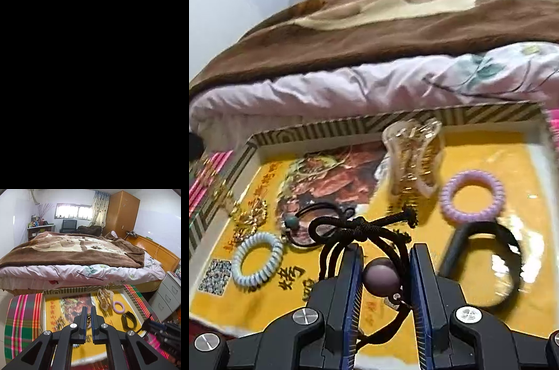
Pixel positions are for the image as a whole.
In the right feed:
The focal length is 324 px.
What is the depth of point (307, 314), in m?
0.076
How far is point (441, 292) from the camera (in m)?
0.087
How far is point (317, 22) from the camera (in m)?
0.834
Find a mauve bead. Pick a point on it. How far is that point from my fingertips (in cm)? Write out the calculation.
Where the fingertips would meet: pixel (384, 262), depth: about 12.9 cm
Mauve bead: pixel (381, 277), depth: about 11.2 cm
Ahead = object depth - fingertip depth = 11.2 - 12.9 = -1.7 cm
Right of the fingertips: about -0.1 cm
Down from the fingertips: about 0.1 cm
Total distance = sqrt(ahead^2 + right^2 + down^2) = sqrt((-1.7)^2 + (-0.1)^2 + 0.1^2) = 1.7 cm
